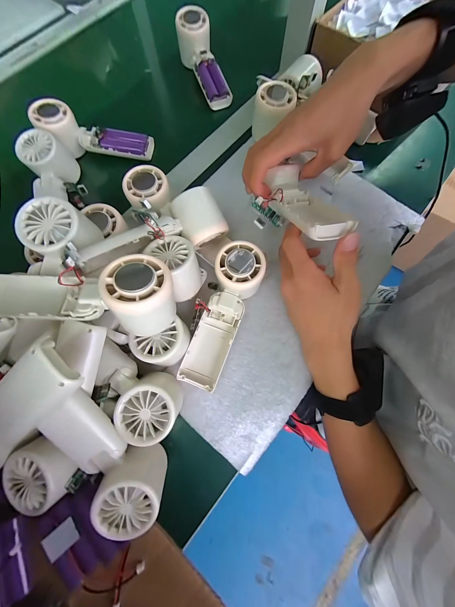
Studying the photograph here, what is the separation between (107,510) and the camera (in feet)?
0.596

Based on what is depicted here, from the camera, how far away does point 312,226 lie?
0.179 metres

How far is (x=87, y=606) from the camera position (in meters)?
0.209

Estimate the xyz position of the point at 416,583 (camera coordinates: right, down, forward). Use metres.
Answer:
(0.144, 0.214, 0.169)

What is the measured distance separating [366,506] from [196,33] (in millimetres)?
710

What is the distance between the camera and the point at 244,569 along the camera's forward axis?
746 mm

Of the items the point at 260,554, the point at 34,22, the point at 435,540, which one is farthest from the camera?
the point at 260,554

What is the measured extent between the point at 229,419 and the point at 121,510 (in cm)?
11.9

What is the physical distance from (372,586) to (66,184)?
0.557m

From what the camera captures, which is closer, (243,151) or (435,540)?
(435,540)

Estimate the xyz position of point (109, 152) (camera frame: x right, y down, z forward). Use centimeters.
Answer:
(-18.5, -23.6, 34.6)

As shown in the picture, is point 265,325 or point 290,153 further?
point 265,325

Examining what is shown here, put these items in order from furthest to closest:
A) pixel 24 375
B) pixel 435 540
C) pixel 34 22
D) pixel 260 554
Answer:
pixel 260 554
pixel 34 22
pixel 435 540
pixel 24 375

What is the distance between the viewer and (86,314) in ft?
0.604

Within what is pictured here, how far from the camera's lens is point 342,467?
26.4cm

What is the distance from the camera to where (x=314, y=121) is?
20.4 centimetres

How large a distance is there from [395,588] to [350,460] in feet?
0.308

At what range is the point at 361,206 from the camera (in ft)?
1.034

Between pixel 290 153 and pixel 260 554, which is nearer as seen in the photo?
pixel 290 153

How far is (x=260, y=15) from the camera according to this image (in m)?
0.539

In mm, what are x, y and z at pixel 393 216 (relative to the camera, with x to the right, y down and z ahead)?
(235, -123, 313)

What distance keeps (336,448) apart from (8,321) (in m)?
0.364

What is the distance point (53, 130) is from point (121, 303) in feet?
1.092
